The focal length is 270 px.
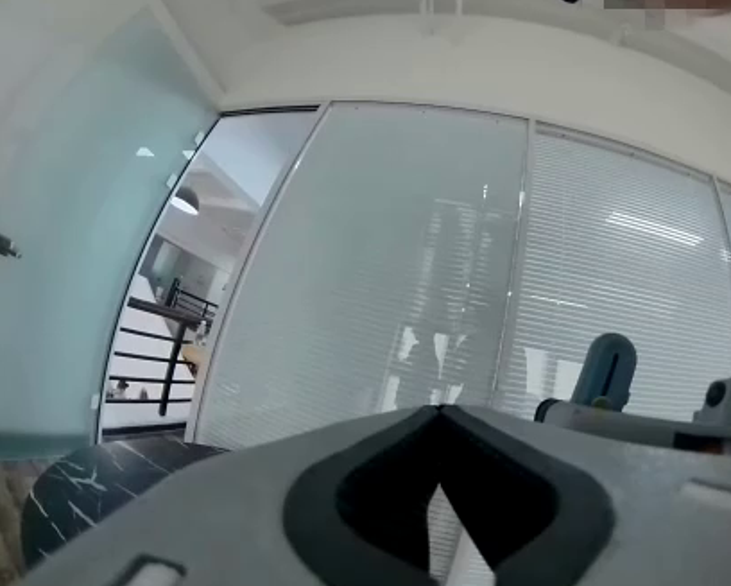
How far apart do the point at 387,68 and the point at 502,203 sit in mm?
1184

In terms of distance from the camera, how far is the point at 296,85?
155.8 centimetres

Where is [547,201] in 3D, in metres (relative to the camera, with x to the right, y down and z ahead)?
(0.754, -0.396, 0.930)

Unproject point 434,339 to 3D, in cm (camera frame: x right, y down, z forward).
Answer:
(23.7, 16.7, 92.0)

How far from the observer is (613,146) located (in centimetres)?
89.0

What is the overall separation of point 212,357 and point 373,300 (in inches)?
29.09

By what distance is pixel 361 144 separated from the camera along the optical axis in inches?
49.59

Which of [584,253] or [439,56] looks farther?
[439,56]

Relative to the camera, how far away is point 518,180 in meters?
0.990

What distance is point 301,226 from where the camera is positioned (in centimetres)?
120.4

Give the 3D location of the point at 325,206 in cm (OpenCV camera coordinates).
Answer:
(-18.9, -38.0, 120.1)

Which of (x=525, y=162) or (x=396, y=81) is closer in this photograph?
(x=525, y=162)

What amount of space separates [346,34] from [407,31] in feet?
1.614

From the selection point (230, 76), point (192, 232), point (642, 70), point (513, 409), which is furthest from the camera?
point (192, 232)

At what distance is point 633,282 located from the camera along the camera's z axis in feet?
2.424

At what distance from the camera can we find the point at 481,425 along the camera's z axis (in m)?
0.081

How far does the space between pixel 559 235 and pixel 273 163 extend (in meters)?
1.956

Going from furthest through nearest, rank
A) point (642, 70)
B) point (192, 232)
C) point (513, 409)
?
point (192, 232) > point (642, 70) > point (513, 409)

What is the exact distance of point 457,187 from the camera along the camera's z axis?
105.5 cm

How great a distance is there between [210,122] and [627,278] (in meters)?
2.679

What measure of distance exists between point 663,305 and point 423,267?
1036 mm

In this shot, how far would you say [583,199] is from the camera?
884mm

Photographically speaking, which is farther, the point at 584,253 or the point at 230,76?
the point at 230,76
